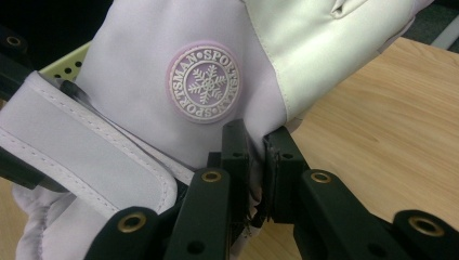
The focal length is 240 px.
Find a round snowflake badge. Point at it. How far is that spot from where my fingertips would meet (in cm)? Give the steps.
Where the fingertips would meet: pixel (247, 143), depth ≈ 11.2 cm
Round snowflake badge: pixel (204, 82), depth ≈ 9.0 cm
Forward = object depth − fingertip depth = 9.0 − 11.2 = -2.2 cm
Right of the fingertips ≈ -1.8 cm
Down from the fingertips ≈ -2.4 cm
Straight-line distance = √(forward² + right² + down²) = √((-2.2)² + (-1.8)² + (-2.4)²) = 3.7 cm
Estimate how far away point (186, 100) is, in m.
0.091
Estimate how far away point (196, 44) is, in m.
0.087
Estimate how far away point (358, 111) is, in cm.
28.5
